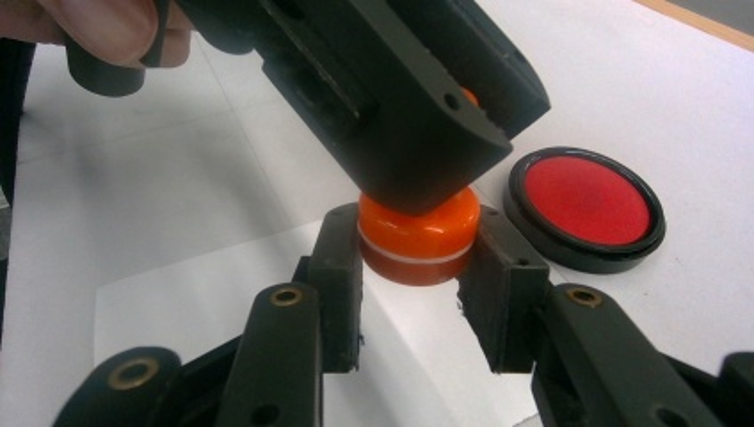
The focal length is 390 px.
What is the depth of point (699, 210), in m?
0.190
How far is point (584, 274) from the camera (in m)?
0.162
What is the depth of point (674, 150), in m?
0.220
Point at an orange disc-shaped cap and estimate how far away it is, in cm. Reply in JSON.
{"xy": [415, 246], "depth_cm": 6.6}
